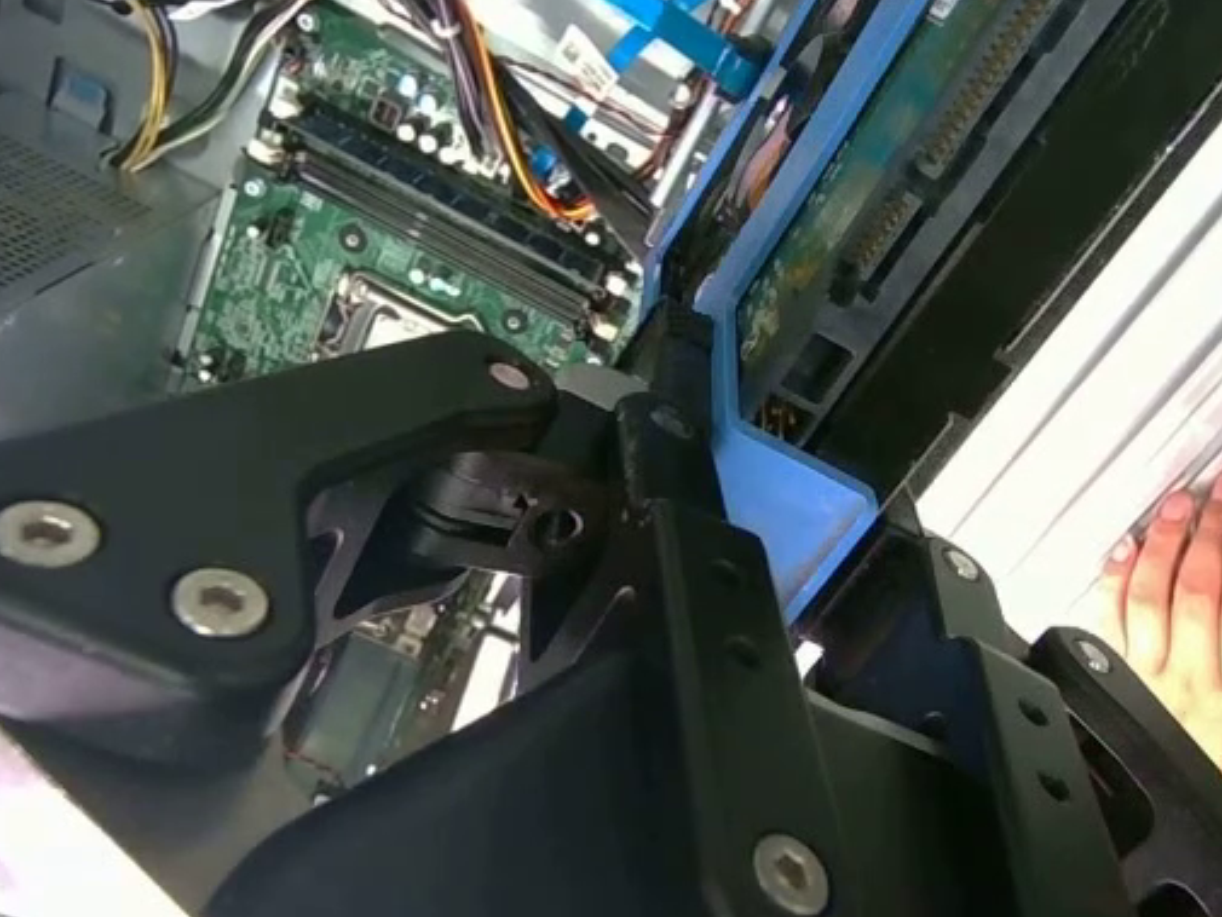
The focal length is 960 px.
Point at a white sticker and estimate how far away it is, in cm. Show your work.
Position in the image: (581, 54)
Endpoints: (563, 37), (609, 90)
Size in the image = sqrt((609 - 563)**2 + (90 - 37)**2) = 70 px
Actual size ~ 2.4 cm
Depth = focal length * actual size / size in the image = 960 * 2.4 / 70 = 32.9 cm
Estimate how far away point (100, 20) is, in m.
0.376
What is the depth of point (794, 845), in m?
0.067
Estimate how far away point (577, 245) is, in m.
0.396
